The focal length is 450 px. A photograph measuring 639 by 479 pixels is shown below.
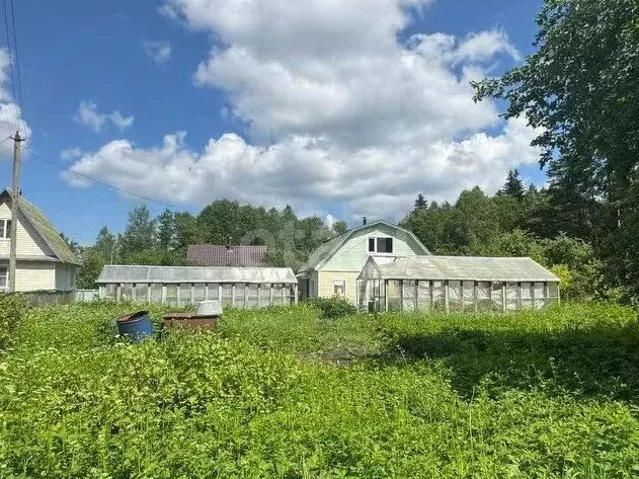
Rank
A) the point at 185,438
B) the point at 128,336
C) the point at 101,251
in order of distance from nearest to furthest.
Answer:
the point at 185,438 → the point at 128,336 → the point at 101,251

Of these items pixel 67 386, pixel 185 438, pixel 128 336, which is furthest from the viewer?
pixel 128 336

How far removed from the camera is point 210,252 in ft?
184

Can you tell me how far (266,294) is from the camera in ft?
94.0

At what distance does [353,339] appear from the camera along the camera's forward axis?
13702mm

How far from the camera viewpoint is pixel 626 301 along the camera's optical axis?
30.4 ft

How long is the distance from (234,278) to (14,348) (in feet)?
60.4

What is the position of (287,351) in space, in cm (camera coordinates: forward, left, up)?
(1018, 74, -257)

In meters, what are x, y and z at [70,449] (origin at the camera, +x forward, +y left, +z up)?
(3.93, 2.18, -1.84)

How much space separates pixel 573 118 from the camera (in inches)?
439

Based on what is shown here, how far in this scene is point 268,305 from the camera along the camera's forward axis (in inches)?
1105

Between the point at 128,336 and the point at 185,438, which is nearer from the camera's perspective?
the point at 185,438

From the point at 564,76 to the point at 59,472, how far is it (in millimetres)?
12525

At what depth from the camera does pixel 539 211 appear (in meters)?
47.2

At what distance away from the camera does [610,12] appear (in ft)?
30.3

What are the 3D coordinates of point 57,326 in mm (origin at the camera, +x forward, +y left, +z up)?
(12618, 7311, -2457)

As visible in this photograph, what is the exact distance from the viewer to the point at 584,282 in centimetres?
2522

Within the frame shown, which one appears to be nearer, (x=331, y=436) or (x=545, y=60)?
(x=331, y=436)

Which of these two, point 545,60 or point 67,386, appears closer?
point 67,386

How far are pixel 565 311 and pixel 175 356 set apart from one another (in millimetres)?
17289

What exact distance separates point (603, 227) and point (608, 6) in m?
4.60

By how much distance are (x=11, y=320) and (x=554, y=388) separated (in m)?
12.0

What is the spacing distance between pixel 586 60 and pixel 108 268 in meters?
26.1
